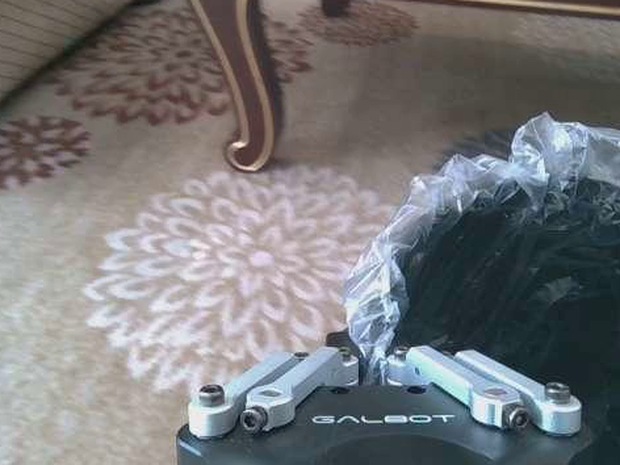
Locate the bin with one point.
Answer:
(561,294)

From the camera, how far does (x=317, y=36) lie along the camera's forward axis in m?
1.263

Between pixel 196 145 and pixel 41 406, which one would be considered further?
pixel 196 145

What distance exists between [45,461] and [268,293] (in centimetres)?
30.1

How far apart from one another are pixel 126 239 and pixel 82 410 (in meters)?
0.264

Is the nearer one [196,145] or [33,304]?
[33,304]

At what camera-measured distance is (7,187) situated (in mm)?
856

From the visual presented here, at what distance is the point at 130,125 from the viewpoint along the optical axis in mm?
982

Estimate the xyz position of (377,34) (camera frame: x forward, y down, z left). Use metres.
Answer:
(1.270, -0.493, -0.168)

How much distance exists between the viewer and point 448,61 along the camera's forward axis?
1.168 m

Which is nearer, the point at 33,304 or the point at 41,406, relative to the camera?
the point at 41,406

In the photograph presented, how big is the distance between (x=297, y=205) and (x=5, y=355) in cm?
42.7

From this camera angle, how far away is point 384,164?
0.884 meters

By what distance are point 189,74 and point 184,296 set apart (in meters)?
0.618

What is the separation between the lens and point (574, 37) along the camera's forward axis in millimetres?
1266

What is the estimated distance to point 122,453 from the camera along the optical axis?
53.9 cm

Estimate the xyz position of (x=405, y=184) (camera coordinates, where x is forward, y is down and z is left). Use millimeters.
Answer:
(846, -79, -157)

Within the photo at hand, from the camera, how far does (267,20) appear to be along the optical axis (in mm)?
1339
